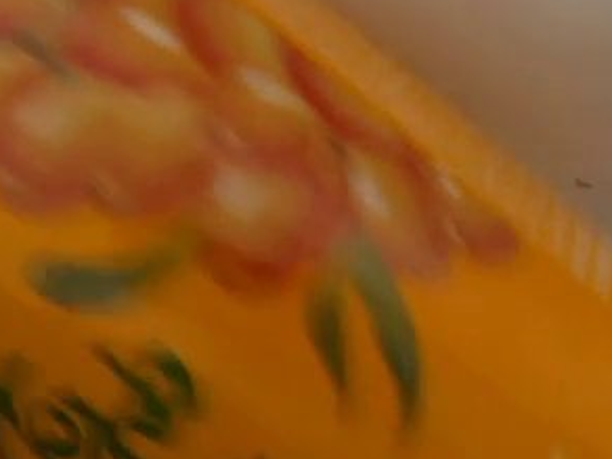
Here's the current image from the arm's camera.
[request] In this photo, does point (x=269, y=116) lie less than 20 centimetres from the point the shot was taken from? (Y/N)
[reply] Y.
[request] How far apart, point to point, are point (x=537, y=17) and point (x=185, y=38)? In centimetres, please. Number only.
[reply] 3.8
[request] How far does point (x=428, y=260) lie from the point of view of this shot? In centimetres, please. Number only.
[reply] 6.2
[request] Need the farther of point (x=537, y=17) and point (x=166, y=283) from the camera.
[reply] point (x=537, y=17)
